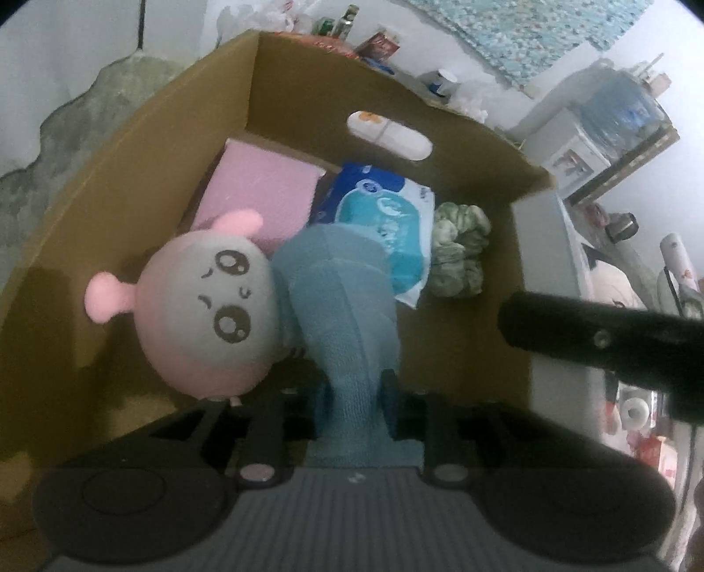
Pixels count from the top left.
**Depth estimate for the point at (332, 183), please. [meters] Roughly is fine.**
0.28

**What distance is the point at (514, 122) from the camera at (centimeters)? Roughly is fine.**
141

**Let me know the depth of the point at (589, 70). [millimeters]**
968

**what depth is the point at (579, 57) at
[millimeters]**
942

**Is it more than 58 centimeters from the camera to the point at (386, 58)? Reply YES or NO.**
YES

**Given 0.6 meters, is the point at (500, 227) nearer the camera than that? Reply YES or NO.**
YES

